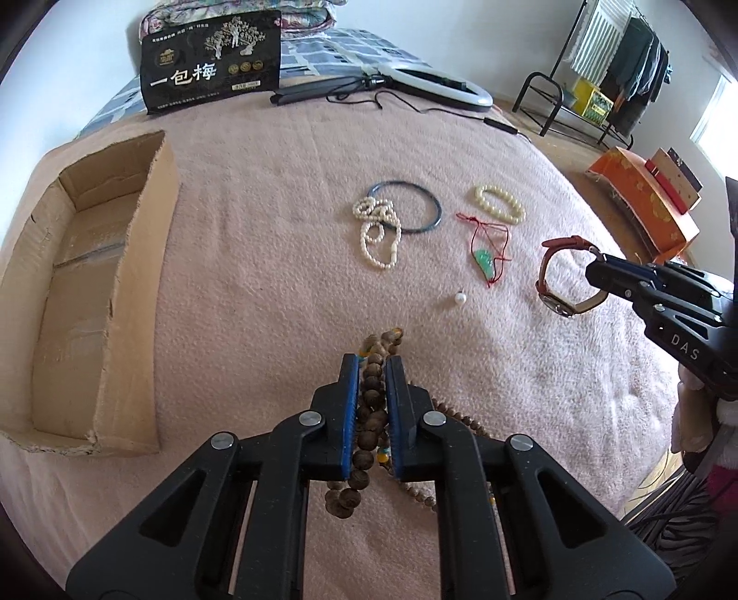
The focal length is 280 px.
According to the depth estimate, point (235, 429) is one hundred thirty-eight millimetres from the camera.
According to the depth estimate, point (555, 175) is three hundred seventy-three millimetres from the camera.
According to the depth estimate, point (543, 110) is one thousand six hundred fifty-six millimetres from the camera.
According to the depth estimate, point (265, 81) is three hundred forty-six millimetres from the camera.
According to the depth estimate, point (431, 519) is one hundred twenty-seven millimetres from the camera.
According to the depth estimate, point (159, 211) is one hundred sixty-seven millimetres from the camera.
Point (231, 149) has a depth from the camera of two hundred sixty-five millimetres.
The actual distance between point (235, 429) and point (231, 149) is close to two hundred eighty-two millimetres.
